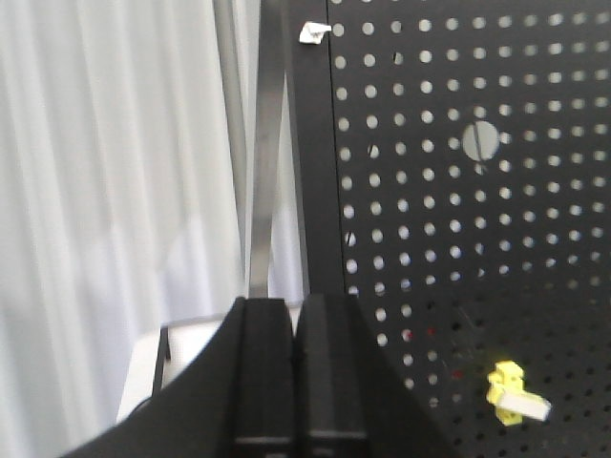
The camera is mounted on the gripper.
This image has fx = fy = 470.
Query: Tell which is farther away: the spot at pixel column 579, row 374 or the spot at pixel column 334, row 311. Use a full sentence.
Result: Comparing how far the spot at pixel column 579, row 374 and the spot at pixel column 334, row 311 are from the camera, the farther is the spot at pixel column 579, row 374.
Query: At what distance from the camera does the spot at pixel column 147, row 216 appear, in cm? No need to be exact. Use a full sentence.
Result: The spot at pixel column 147, row 216 appears at a camera distance of 91 centimeters.
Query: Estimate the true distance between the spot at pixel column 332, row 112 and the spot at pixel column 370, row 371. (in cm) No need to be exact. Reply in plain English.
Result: Straight-line distance, the spot at pixel column 332, row 112 to the spot at pixel column 370, row 371: 19 centimeters.
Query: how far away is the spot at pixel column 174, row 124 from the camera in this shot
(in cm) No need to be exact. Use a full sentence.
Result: Looking through the camera, the spot at pixel column 174, row 124 is about 90 centimeters away.
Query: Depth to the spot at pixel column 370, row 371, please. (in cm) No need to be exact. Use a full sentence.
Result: The camera depth at the spot at pixel column 370, row 371 is 8 centimeters.
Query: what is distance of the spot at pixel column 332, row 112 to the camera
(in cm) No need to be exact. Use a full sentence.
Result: From where the picture was taken, the spot at pixel column 332, row 112 is about 26 centimeters away.
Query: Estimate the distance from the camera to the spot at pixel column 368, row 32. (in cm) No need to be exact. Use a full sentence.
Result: The picture puts the spot at pixel column 368, row 32 at a depth of 25 centimeters.
